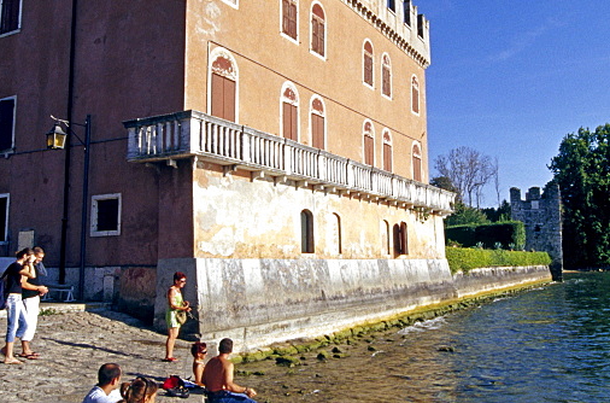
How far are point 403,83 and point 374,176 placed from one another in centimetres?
883

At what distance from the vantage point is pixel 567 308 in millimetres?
28418

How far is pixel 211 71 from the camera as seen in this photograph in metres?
17.8

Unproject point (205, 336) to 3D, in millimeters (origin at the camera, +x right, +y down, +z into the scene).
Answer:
(-2205, 2964, 15057)

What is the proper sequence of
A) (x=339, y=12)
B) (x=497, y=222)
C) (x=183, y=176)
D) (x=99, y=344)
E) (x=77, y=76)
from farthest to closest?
(x=497, y=222)
(x=339, y=12)
(x=77, y=76)
(x=183, y=176)
(x=99, y=344)

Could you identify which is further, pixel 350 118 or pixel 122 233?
pixel 350 118

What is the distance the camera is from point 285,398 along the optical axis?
37.6 ft

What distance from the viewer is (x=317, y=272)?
20.4m

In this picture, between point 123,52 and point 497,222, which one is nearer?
point 123,52

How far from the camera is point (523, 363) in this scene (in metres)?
14.8

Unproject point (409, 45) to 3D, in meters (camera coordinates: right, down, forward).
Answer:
(5.24, -7.87, 32.56)

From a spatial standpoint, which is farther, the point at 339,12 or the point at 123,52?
the point at 339,12

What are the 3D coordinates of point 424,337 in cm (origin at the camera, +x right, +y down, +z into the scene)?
(356, 398, 1975)

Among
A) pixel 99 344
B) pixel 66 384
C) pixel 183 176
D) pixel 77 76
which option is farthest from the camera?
pixel 77 76

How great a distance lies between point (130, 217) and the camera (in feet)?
56.0

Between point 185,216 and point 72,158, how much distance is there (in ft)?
15.7

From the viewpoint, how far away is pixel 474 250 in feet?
127

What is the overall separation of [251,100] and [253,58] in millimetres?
1310

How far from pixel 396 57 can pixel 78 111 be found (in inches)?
662

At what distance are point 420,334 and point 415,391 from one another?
27.9 feet

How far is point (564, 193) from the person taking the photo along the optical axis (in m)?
62.8

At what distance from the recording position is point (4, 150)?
20333 millimetres

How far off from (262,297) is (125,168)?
4885 millimetres
